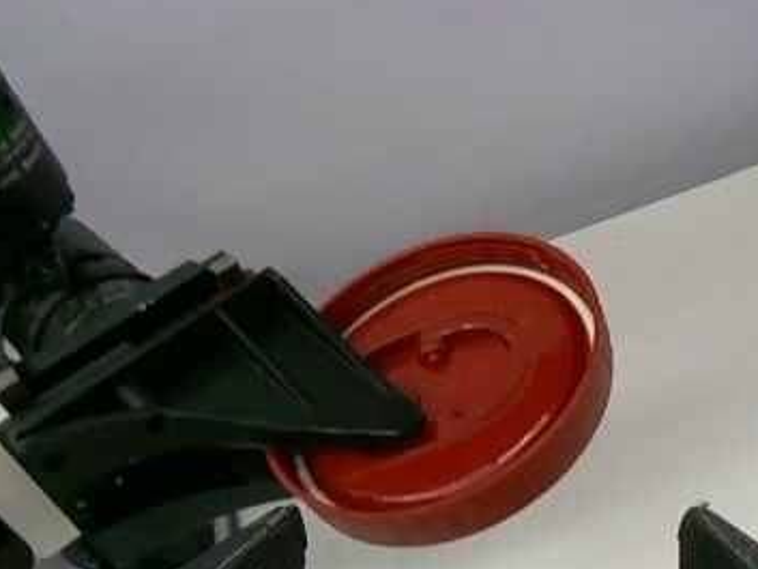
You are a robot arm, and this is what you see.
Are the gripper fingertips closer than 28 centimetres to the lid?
Yes
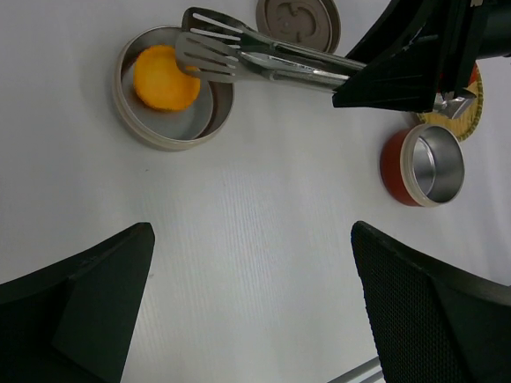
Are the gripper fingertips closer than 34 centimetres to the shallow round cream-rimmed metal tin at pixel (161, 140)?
Yes
